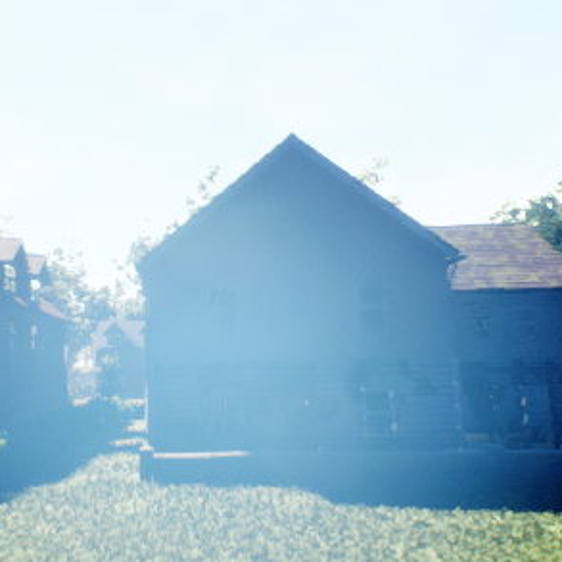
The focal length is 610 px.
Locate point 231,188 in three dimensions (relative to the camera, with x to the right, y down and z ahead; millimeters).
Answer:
(-1841, -3172, 21311)

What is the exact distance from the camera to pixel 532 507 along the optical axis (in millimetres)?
15521

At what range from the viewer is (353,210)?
22.3m

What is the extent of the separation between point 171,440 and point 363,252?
9.19 meters

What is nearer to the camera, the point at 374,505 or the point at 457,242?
the point at 374,505

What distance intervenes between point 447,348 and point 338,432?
464cm

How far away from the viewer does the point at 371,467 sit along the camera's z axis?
1854 centimetres

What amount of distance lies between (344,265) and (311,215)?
2068 millimetres

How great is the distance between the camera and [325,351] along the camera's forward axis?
21436 millimetres

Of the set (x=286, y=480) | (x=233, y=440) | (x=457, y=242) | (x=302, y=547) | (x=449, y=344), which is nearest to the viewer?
(x=302, y=547)

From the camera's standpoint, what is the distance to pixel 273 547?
1158 centimetres

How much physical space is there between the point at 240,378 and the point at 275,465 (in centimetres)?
362

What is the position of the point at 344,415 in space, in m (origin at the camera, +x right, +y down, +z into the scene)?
(1.92, 4.48, 21.21)

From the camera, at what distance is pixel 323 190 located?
73.0 ft

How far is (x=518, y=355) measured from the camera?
3268 cm

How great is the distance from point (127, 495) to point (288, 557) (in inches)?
255

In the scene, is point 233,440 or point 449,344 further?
point 449,344

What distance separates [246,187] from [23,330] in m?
18.1

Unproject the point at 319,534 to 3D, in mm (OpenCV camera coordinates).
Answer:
(668, 5103, 12767)

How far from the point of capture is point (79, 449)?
25268 millimetres

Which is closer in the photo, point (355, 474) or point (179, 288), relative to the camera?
point (355, 474)

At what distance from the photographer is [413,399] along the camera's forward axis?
2157 cm

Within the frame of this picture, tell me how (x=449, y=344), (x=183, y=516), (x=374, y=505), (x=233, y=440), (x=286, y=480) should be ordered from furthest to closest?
1. (x=449, y=344)
2. (x=233, y=440)
3. (x=286, y=480)
4. (x=374, y=505)
5. (x=183, y=516)
